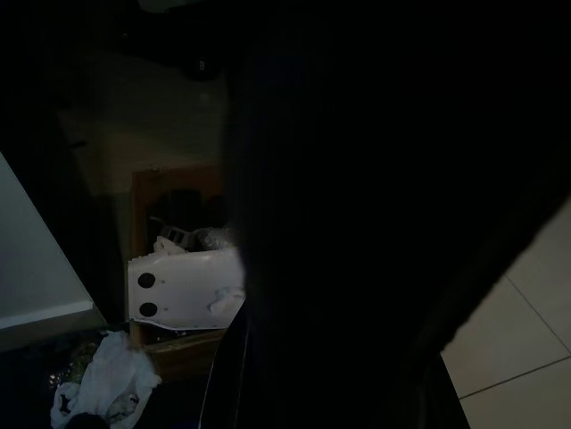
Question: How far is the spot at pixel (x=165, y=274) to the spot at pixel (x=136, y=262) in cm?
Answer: about 6.0 centimetres

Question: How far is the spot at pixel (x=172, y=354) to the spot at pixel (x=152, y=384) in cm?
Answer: about 12.1 centimetres

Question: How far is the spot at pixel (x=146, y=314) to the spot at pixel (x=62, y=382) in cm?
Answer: about 24.6 centimetres

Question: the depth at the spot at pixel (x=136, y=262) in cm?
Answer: about 68.8 centimetres

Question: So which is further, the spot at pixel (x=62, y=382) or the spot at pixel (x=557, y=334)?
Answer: the spot at pixel (x=557, y=334)

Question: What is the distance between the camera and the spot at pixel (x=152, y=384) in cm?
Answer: about 68.7 centimetres

